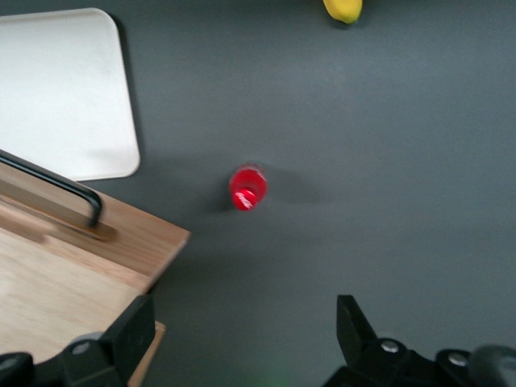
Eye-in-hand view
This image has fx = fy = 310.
Seen from the wrist camera, the small red bottle seen at (247, 188) sits off the gripper axis vertically, at 0.025 m up.
In camera coordinates, the small red bottle seen at (247, 188) has a depth of 0.433 m.
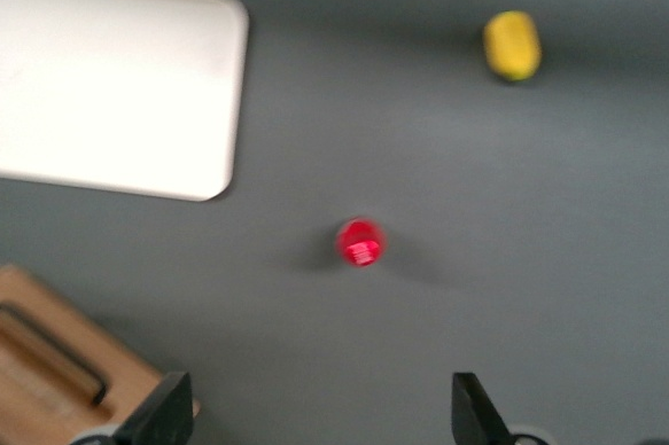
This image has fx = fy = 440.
In camera coordinates, the bottle seen at (362, 243) has a depth of 0.536 m.
